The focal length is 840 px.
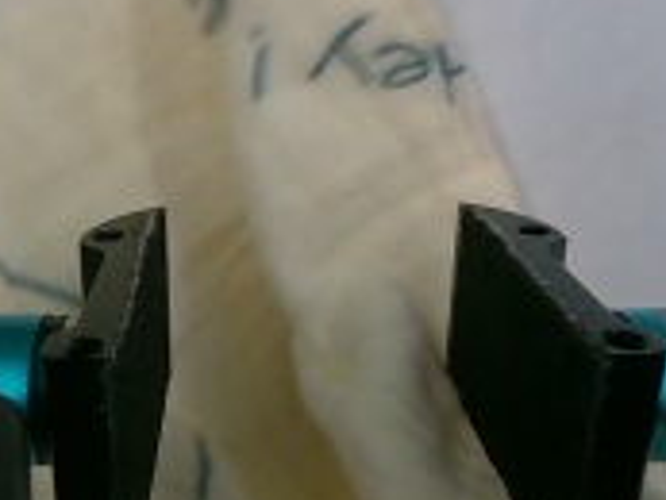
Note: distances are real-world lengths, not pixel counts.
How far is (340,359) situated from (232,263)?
0.028 metres

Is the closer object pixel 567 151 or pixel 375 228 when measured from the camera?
pixel 375 228

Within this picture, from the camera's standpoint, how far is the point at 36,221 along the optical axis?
0.444 feet

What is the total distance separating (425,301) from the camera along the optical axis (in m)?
0.110

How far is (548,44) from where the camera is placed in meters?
0.148

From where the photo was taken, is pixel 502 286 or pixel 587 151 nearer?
pixel 502 286

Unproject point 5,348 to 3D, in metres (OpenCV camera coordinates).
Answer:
(-0.031, 0.009, 0.075)

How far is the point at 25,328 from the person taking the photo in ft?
0.254

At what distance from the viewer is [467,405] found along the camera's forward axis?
0.101 meters

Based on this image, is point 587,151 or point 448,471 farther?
point 587,151

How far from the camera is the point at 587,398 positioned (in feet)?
0.243

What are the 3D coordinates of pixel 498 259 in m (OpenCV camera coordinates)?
(0.017, 0.001, 0.092)

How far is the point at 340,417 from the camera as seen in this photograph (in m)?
0.103

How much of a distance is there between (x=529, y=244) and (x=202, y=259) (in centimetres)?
5.3

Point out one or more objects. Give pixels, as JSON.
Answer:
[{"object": "cloth", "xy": [279, 171]}]

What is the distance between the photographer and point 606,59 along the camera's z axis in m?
0.146

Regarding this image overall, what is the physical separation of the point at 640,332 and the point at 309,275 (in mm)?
44
